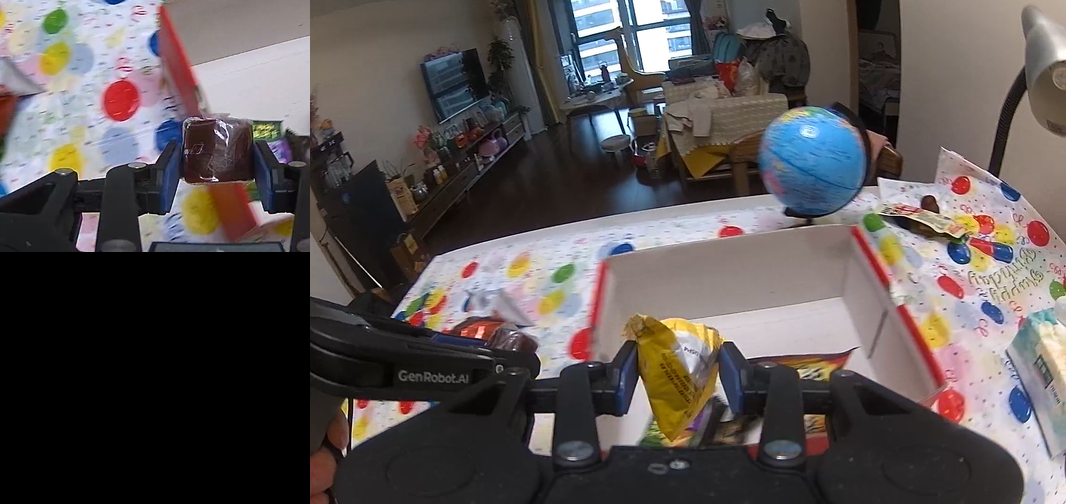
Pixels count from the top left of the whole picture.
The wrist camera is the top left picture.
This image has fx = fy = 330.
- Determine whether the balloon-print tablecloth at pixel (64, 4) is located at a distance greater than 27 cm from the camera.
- yep
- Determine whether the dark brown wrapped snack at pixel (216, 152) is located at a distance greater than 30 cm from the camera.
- nope
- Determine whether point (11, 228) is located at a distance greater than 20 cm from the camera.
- nope
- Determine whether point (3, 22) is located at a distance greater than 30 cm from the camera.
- yep
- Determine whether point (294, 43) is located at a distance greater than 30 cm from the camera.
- yep
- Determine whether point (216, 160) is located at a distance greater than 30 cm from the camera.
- nope
